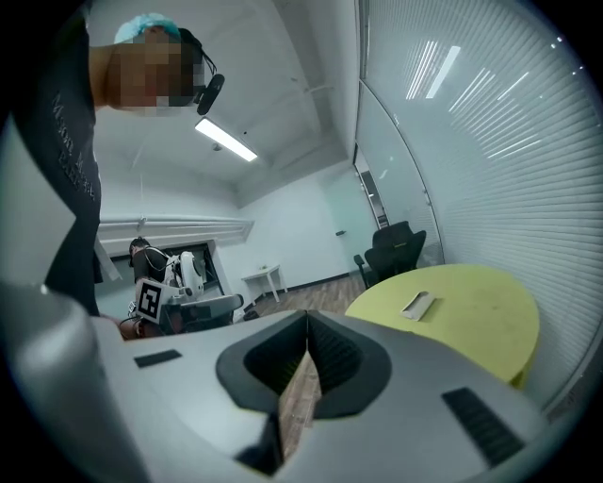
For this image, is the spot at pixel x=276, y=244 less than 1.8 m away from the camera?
No
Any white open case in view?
Yes
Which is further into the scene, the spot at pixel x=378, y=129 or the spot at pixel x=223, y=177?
The spot at pixel x=223, y=177
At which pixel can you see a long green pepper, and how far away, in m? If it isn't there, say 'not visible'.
not visible
